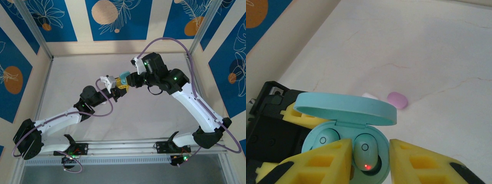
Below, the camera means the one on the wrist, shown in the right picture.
Operator: Distance between pixel (276, 148) and the pink earbud at (397, 100) please
[a] 7.2 inches [b] 13.2 inches
Robot: [b] 13.2 inches
Operator: Which is further off, the pink earbud at (397, 100) or pixel (428, 16)?
[a] pixel (428, 16) [b] the pink earbud at (397, 100)
Robot: [a] pixel (428, 16)
Operator: Could you estimate how far pixel (301, 9) is from the camera?
[a] 25.7 inches [b] 57.1 inches [c] 38.3 inches
Robot: [a] 25.7 inches
Operator: Say whether pixel (276, 148) sits closer to the lens than pixel (439, 37) does.
[a] No [b] Yes
Robot: [b] Yes
